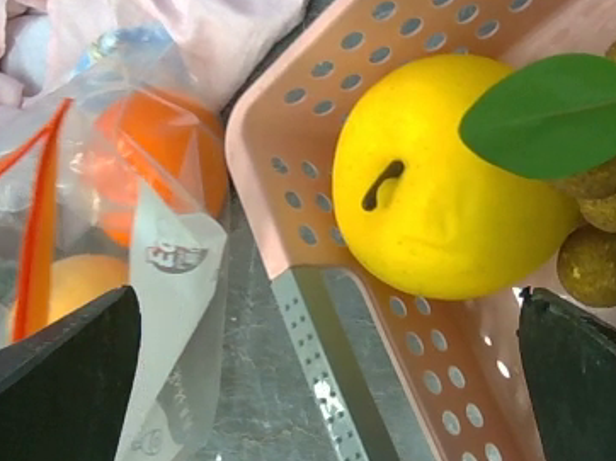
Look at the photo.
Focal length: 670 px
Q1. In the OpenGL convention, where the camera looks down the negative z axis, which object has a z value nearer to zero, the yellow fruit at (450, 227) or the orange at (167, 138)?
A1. the yellow fruit

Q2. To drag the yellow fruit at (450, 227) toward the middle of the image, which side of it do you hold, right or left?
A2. left

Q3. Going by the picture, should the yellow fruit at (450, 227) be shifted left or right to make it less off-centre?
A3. left

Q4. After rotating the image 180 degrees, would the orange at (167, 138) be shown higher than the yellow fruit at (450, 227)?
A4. no

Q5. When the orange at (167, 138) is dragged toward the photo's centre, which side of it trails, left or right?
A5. left

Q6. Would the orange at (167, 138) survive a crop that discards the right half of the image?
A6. yes

